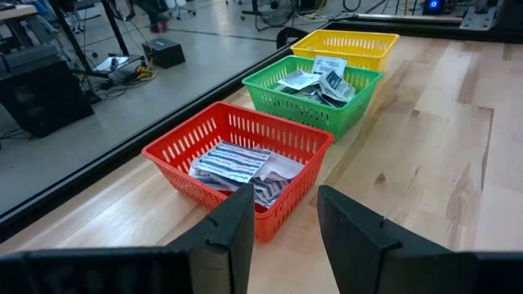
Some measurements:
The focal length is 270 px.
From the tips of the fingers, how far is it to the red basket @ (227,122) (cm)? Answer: approx. 22.4 centimetres
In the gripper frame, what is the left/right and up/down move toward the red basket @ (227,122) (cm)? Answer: left 5.5 centimetres and down 2.4 centimetres
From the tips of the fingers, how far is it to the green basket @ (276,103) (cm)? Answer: approx. 24.4 centimetres
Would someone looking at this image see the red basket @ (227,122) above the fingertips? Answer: yes
